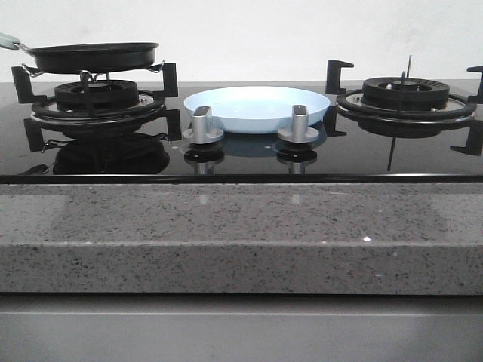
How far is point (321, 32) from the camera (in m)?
0.750
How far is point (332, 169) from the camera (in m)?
0.852
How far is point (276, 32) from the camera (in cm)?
75.0
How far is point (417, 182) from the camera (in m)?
0.311
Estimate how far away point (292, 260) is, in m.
0.237
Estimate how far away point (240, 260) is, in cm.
23.9
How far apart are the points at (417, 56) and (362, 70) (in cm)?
11.3
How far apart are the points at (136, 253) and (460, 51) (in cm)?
79.6
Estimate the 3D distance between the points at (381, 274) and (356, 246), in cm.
2.8
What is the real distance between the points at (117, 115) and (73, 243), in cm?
26.2
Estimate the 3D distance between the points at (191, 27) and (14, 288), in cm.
63.2
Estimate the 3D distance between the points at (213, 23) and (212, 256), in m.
0.631
